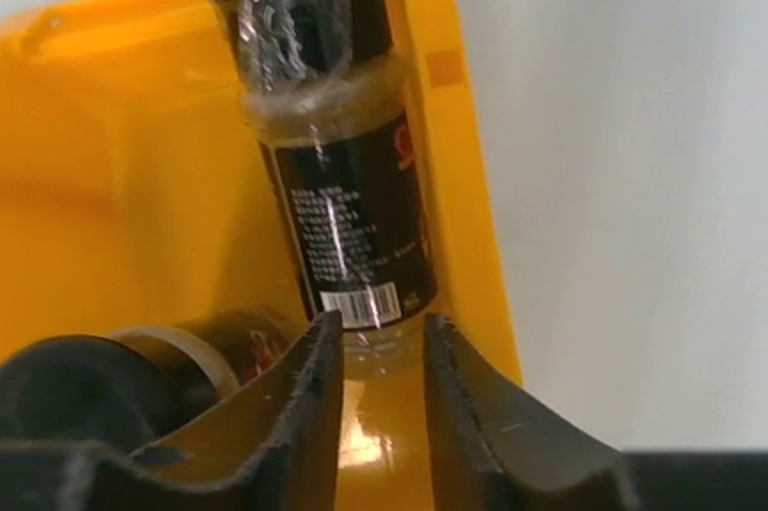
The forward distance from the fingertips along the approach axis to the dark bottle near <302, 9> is 5 cm.
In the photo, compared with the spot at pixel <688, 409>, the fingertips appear higher.
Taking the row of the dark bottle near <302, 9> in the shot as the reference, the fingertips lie below it.
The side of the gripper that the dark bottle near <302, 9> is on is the left.
